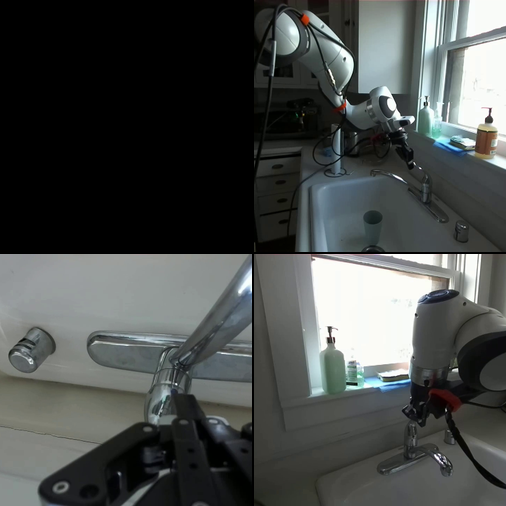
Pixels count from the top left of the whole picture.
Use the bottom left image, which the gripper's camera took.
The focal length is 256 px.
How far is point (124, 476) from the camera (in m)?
0.106
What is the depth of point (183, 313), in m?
0.329
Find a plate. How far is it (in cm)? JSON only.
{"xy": [122, 356], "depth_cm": 36.7}
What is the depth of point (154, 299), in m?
0.326
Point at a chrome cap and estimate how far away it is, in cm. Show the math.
Position in the image: (31, 350)
Opposite edges: (14, 367), (49, 334)
Size in the image = √((49 - 14)² + (367 - 334)²) = 48 px
Real size ≈ 7.0 cm
Distance from the camera = focal length · real size / size in the image = 256 · 7.0 / 48 = 37.3 cm
